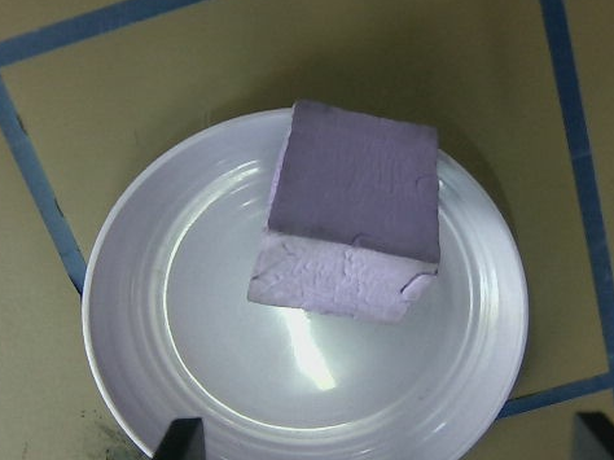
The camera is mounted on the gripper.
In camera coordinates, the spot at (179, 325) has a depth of 0.292 metres.
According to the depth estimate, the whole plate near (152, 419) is 0.293 metres from the camera.
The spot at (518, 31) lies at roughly 0.250 metres from the camera.
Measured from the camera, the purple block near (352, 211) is 0.199 metres away.
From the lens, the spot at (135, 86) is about 0.261 metres away.
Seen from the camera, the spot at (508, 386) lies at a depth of 0.276 metres.
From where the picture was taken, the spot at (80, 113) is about 0.265 metres away.
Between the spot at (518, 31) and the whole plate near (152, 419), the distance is 0.244 metres.
